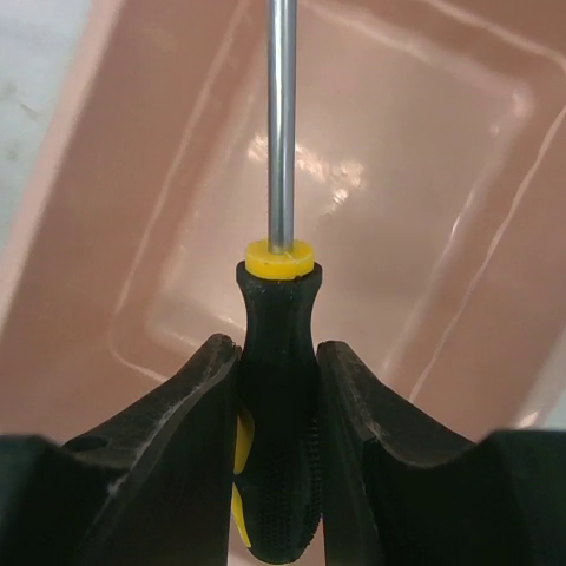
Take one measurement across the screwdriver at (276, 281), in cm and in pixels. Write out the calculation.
Real size ≈ 2.0 cm
Opposite edges: (237, 281), (320, 281)
Size in the image = 320 − 237 = 83 px
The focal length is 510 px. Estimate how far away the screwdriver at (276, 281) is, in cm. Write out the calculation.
Distance from the camera = focal length × real size ÷ size in the image = 510 × 2.0 ÷ 83 = 12.3 cm
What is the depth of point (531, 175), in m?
0.283
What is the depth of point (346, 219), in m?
0.324
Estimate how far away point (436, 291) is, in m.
0.323
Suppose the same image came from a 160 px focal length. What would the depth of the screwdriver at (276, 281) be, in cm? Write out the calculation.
Distance from the camera = focal length × real size ÷ size in the image = 160 × 2.0 ÷ 83 = 3.9 cm
